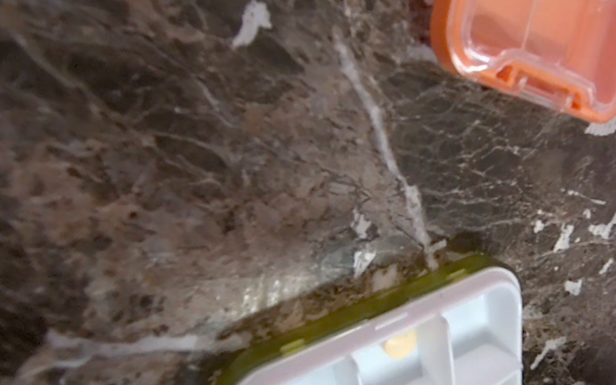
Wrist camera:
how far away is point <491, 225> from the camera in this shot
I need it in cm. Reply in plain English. That's 14.1cm.
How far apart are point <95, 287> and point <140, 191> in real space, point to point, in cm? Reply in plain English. They're about 2.1cm apart.
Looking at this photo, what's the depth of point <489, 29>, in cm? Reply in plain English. Approximately 11.0cm.
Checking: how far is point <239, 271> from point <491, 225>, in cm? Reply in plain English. My estimate is 7.9cm.
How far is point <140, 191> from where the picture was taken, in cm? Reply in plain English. 10.8cm.
